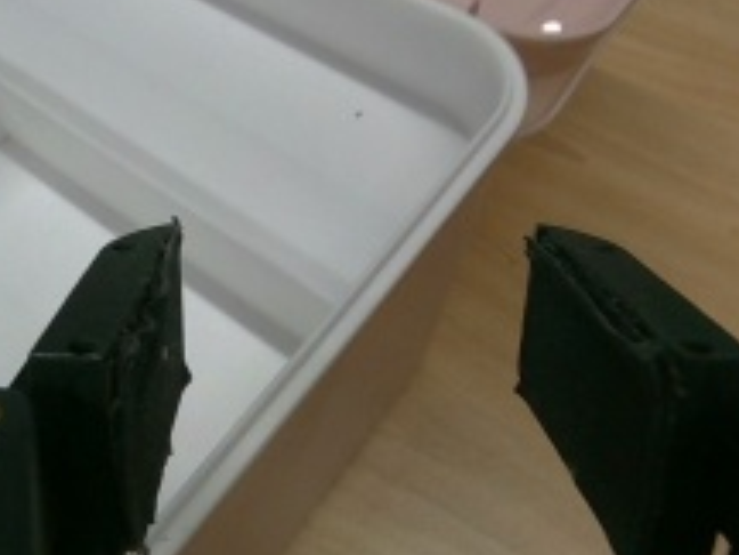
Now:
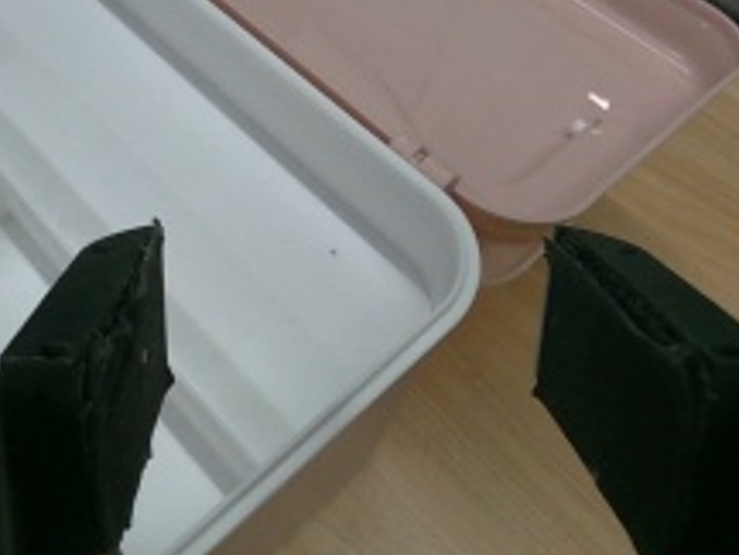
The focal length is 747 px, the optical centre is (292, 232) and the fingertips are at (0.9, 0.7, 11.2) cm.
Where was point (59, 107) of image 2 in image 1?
[37, 28]
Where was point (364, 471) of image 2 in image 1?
[415, 376]
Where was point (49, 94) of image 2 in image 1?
[24, 17]
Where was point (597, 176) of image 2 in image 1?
[608, 4]
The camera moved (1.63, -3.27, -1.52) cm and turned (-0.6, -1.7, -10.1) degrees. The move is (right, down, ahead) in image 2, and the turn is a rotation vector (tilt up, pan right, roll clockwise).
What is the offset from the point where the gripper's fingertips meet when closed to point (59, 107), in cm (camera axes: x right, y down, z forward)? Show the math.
Same point in image 1: (37, 28)
Lens distortion: small
Without the rotation = (37, 28) rotated by (0.6, 1.7, 10.1) degrees = (101, -18)
Disparity in y = -18 - 107 = -125 px
Pixels from centre = -18 - 232 = -250 px
Depth = (focal length * move down - pixels from centre * move ahead) / disparity = (747 * (-3.27) - (-250) * (-1.52)) / (-125) = (-2442.69 - 380) / (-125) = -2822.69 / (-125) = 22.6 cm
Right of the camera = (x - centre x) * depth / focal length = (59 - 292) * 22.6 / 747 = -7.0 cm
Down from the camera = (y - centre y) * depth / focal length = (107 - 232) * 22.6 / 747 = -3.8 cm
Offset = (right, down, depth) - fingertips = (-7.0, -3.8, 22.6) - (0.9, 0.7, 11.2) = (-7.9, -4.5, 11.4) cm
Between the fingers? no
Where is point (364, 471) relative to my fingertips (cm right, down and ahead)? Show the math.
Same point in image 1: (415, 376)
Lens distortion: small
Without the rotation = (415, 376) rotated by (0.6, 1.7, 10.1) degrees = (411, 390)
Disparity in y = 390 - 471 = -81 px
Pixels from centre = 390 - 232 = 158 px
Depth = (focal length * move down - pixels from centre * move ahead) / disparity = (747 * (-3.27) - 158 * (-1.52)) / (-81) = (-2442.69 - (-240.16)) / (-81) = -2202.53 / (-81) = 27.2 cm
Right of the camera = (x - centre x) * depth / focal length = (364 - 292) * 27.2 / 747 = 2.6 cm
Down from the camera = (y - centre y) * depth / focal length = (471 - 232) * 27.2 / 747 = 8.7 cm
Offset = (right, down, depth) - fingertips = (2.6, 8.7, 27.2) - (0.9, 0.7, 11.2) = (1.7, 8.0, 16.0) cm
Between the fingers? no
